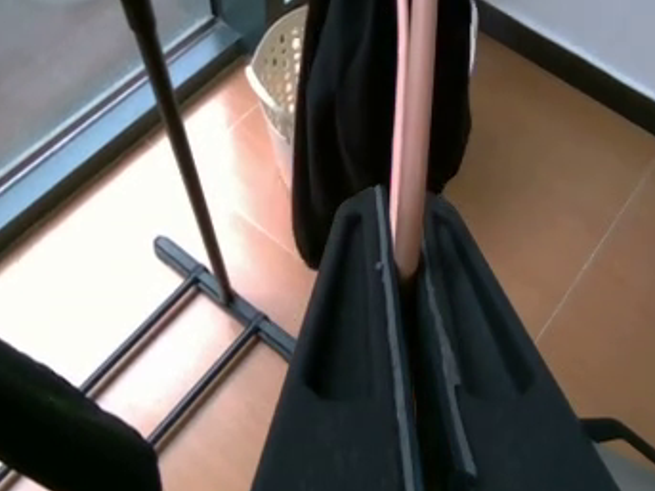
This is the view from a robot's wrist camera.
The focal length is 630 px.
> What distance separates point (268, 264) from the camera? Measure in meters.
Maybe 1.33m.
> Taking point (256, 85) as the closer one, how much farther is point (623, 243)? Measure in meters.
Roughly 0.28m farther from the camera.
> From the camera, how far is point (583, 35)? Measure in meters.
Approximately 1.44m.
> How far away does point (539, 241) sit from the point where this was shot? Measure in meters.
Estimated at 1.35m.
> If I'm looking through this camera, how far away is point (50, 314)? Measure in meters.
It's roughly 1.25m from the lens.
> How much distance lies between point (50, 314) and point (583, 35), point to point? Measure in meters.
approx 1.33m
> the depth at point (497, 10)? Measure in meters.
Around 1.54m.
